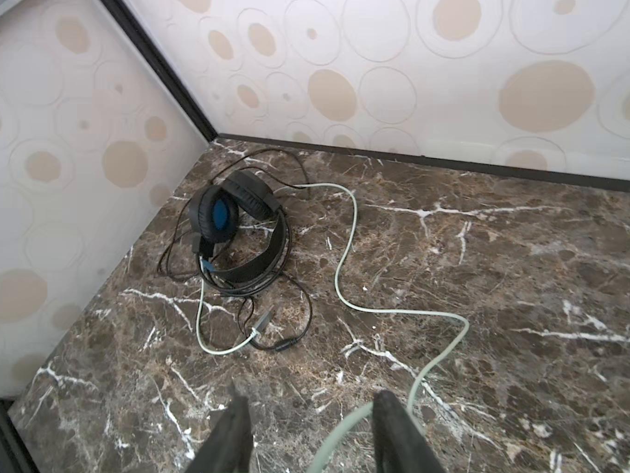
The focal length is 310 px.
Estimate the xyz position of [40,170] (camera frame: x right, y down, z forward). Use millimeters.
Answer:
(-548, -123, 616)

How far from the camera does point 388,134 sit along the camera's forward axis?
597 mm

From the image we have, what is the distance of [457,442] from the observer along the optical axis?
344 millimetres

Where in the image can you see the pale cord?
[350,244]

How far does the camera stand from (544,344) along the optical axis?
36.0 centimetres

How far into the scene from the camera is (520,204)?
0.453 m

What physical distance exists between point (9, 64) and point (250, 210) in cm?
48.9

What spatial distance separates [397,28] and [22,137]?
2.273ft

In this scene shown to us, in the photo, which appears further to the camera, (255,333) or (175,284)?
(175,284)

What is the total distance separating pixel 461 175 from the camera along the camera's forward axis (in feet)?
1.688

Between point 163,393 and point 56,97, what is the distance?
0.574 meters

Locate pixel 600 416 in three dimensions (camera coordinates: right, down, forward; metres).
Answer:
(0.284, 0.167, 0.314)

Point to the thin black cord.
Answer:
[310,312]

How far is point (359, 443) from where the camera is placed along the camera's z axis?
0.376 meters

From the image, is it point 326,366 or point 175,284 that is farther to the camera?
point 175,284

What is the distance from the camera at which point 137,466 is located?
457 mm

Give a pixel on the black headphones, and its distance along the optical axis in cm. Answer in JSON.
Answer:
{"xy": [236, 216], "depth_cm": 62.5}

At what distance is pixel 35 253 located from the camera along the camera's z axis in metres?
0.638

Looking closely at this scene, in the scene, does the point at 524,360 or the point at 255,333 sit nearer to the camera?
the point at 524,360

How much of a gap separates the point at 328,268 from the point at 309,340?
0.112 metres
